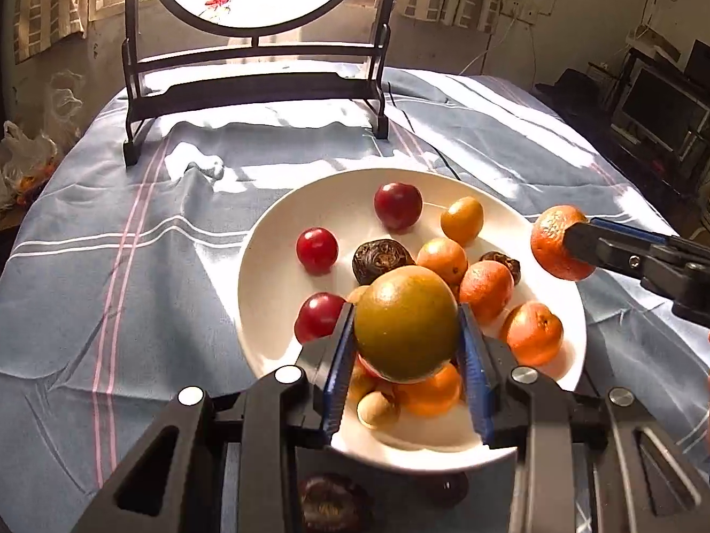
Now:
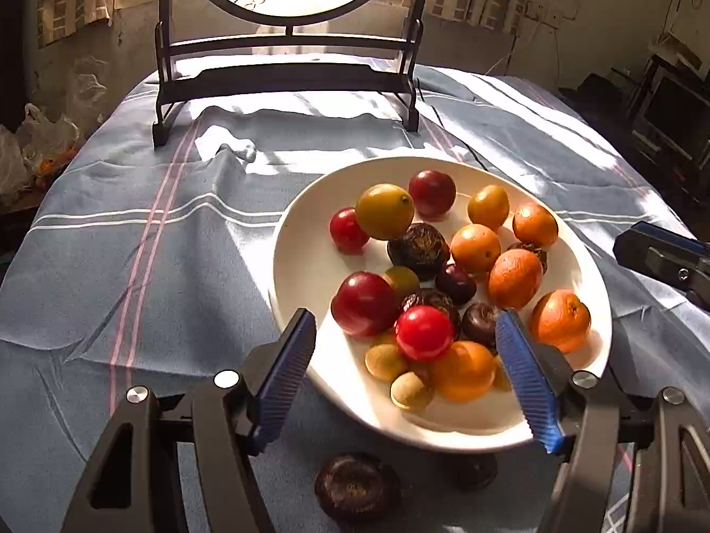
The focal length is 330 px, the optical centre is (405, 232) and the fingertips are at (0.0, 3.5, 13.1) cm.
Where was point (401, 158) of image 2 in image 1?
[369, 170]
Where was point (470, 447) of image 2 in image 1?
[437, 467]
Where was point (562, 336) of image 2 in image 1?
[533, 350]
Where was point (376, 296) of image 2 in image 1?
[336, 318]
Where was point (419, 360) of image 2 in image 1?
[384, 378]
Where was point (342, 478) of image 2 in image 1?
[314, 498]
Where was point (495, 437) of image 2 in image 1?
[465, 454]
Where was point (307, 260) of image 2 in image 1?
[272, 282]
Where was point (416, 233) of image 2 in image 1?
[380, 249]
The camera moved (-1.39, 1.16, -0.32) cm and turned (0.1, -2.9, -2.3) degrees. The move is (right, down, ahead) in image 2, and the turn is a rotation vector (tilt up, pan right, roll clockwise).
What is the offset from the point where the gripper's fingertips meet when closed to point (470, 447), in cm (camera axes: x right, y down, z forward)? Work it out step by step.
Same point in image 1: (437, 467)
Lens distortion: too large to triangulate
Depth by eye ~ 13.4 cm
Right of the camera ~ 3.2 cm
Down from the camera ~ 10.5 cm
Offset = (right, down, depth) - fingertips = (3.2, 10.5, 13.4) - (0.0, 3.5, 13.1) = (3.2, 7.0, 0.3) cm
Would closing now pinch that exact spot? no
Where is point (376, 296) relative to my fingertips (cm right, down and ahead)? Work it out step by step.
Same point in image 1: (336, 318)
Lens distortion: too large to triangulate
Depth by eye ~ 18.3 cm
Right of the camera = (x - centre x) * depth / focal length = (376 - 405) * 18.3 / 330 = -1.6 cm
Down from the camera = (y - centre y) * depth / focal length = (296 - 232) * 18.3 / 330 = 3.5 cm
Offset = (right, down, depth) - fingertips = (-1.6, 3.5, 18.3) - (0.0, 3.5, 13.1) = (-1.6, 0.0, 5.2) cm
Would closing now pinch that exact spot? no
